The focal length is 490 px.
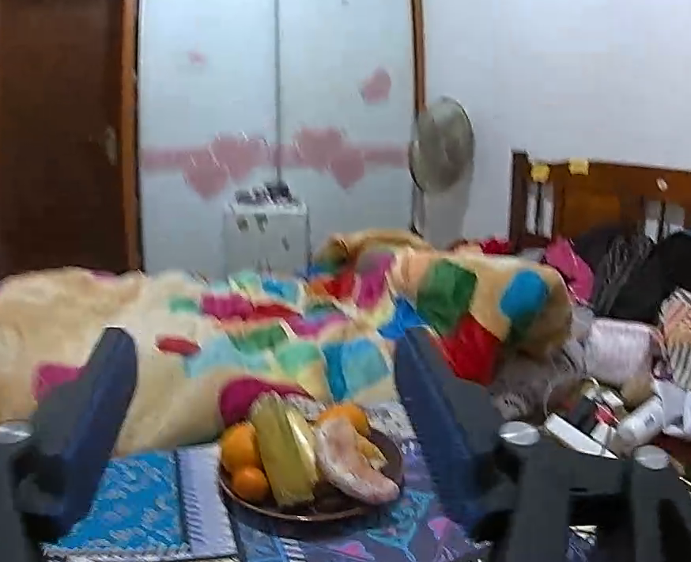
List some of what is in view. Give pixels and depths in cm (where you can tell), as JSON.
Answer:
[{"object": "fan", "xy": [440, 145], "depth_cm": 204.5}, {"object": "wooden headboard", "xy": [685, 196], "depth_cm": 120.1}, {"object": "yellow-green star fruit", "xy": [284, 449], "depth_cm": 44.2}, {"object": "pale pink peeled fruit", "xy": [349, 461], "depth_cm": 44.5}, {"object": "colourful patchwork blanket", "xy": [235, 335]}]

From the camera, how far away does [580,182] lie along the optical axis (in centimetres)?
158.9

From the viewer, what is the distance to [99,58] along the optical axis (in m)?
2.341

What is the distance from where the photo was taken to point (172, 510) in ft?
1.409

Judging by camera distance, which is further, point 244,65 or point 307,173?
point 307,173

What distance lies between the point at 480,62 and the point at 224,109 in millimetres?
1242

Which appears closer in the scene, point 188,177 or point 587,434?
point 587,434

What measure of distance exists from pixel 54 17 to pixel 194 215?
5.063 ft

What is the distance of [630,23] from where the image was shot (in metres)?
1.244

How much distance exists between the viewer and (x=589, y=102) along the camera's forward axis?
1.506 metres

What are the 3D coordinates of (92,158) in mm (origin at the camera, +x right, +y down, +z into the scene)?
(-1460, -689, 2487)

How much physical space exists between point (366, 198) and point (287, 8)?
3.490 feet

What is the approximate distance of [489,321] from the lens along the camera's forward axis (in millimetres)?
897

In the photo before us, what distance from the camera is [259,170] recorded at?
2308mm

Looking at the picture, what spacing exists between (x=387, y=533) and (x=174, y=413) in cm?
40.5

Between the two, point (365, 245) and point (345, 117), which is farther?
point (345, 117)

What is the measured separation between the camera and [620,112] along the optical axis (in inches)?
54.66

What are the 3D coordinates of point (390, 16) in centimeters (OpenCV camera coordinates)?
(28.3, -139.7, 233.3)
